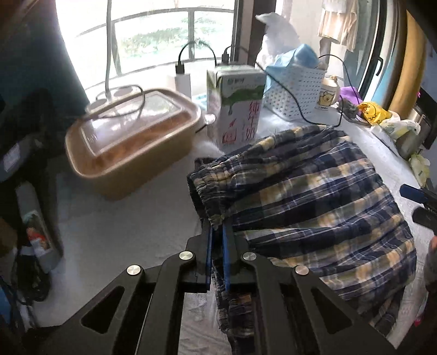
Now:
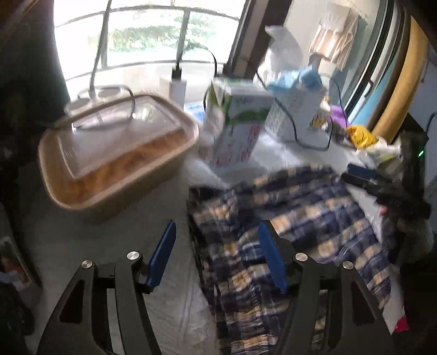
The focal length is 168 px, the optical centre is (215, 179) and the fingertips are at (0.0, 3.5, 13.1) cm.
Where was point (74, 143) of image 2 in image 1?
[95, 132]
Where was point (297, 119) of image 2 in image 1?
[300, 96]
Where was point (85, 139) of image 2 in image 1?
[104, 128]
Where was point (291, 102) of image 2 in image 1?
[291, 81]
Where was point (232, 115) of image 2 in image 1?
[227, 94]
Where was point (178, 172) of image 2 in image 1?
[189, 152]
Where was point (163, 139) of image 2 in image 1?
[169, 121]
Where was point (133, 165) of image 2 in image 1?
[143, 142]
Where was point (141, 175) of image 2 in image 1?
[149, 148]
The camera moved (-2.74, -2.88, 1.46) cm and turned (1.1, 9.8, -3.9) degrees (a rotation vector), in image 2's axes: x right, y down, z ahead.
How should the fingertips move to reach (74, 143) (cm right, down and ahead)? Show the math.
Same point in image 1: (95, 132)
Lens distortion: too large to triangulate
Depth by eye ~ 11.2 cm
Right of the camera ~ -13.2 cm
Down from the camera ~ -3.4 cm
From the fingertips = (right, down, depth) - fingertips = (-13.2, -3.4, 11.2) - (0.0, 3.5, 13.1) = (-13.2, -6.9, -1.9) cm
Between the fingers? no
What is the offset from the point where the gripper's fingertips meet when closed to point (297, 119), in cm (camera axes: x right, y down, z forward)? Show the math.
Same point in image 1: (300, 96)
Lens distortion: too large to triangulate
Depth by eye ~ 27.0 cm
Right of the camera ~ 15.1 cm
Down from the camera ~ -11.2 cm
From the fingertips = (right, down, depth) - fingertips = (15.1, -11.2, 27.0) - (0.0, 3.5, 13.1) = (15.1, -14.7, 13.9) cm
Between the fingers? no
